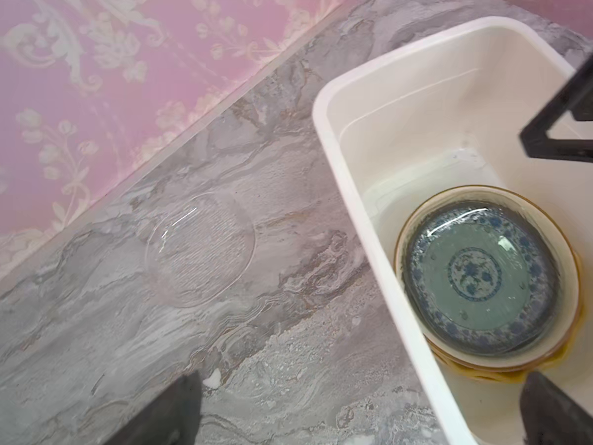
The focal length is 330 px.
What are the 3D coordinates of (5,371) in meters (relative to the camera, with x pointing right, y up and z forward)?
(-0.357, -0.173, 0.510)

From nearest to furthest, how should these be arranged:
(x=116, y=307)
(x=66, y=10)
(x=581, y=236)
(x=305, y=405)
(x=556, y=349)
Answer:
(x=556, y=349)
(x=581, y=236)
(x=305, y=405)
(x=66, y=10)
(x=116, y=307)

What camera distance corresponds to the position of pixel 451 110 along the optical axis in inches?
14.92

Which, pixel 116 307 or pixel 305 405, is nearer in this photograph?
pixel 305 405

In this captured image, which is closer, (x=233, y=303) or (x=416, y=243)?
(x=416, y=243)

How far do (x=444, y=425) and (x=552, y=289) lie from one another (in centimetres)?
19.3

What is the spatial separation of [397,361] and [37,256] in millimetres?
536

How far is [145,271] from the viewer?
511 mm

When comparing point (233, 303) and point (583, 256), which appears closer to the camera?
point (583, 256)

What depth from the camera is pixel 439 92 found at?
350 mm

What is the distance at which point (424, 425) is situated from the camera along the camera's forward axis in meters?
0.339

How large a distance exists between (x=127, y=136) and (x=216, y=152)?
0.435ft

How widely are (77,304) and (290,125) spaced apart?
37.4 centimetres

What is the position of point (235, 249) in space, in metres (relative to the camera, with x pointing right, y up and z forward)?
(-0.077, -0.034, 0.484)

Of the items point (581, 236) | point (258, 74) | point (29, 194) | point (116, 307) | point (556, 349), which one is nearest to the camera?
point (556, 349)

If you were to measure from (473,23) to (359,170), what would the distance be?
0.647ft

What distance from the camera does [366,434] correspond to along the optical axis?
353mm

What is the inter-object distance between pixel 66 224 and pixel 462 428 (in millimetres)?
620

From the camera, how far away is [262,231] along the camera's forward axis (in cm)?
48.5

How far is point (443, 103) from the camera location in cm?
36.5

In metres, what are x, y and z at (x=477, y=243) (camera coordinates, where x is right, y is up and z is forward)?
(0.197, -0.021, 0.335)

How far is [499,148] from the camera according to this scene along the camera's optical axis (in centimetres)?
38.6

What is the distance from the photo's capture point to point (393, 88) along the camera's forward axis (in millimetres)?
332
